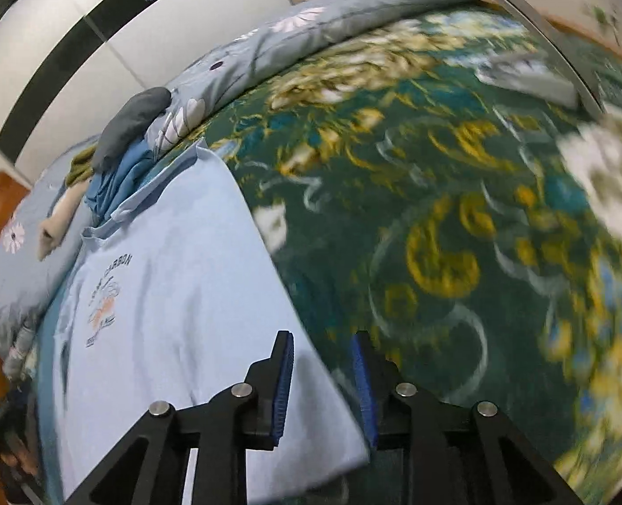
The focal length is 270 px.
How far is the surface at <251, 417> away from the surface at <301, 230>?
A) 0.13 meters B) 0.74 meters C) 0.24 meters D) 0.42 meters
A)
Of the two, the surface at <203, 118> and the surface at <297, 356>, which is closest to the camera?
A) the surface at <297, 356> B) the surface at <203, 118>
A)
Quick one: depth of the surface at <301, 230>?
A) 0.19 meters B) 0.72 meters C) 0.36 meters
A)
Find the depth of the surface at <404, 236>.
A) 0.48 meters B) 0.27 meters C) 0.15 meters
C)
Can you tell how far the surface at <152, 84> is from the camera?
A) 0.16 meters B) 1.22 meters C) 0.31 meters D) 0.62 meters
B)
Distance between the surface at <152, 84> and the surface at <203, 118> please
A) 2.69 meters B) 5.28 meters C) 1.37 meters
C)
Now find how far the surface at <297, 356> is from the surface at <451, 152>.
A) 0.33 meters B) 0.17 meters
B)
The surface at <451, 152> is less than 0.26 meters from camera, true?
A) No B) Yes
B)
